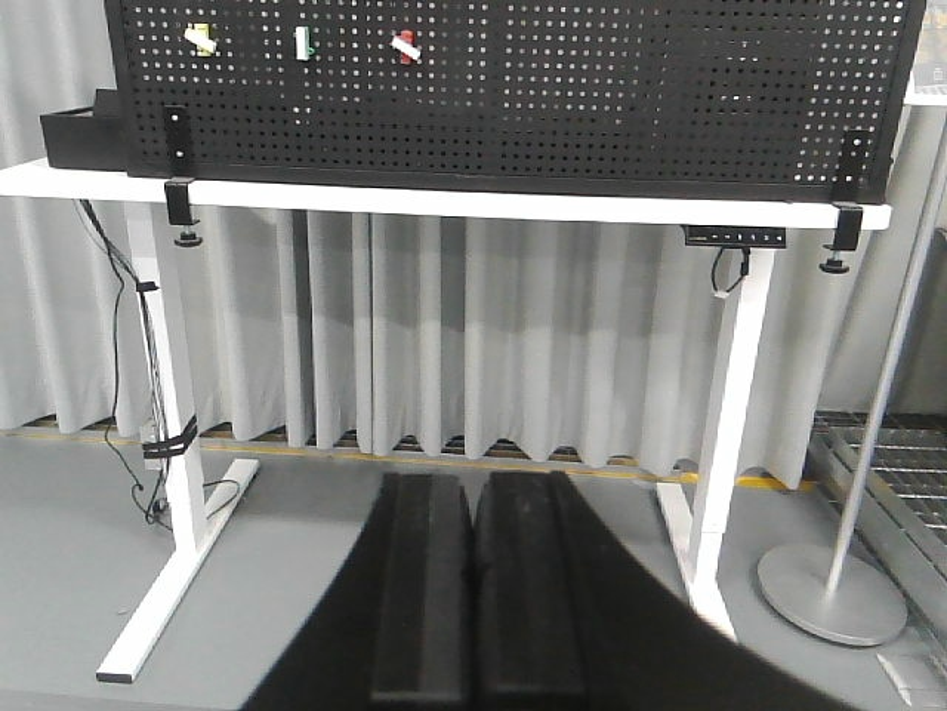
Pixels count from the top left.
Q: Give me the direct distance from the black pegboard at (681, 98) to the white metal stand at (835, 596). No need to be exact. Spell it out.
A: one hundred six centimetres
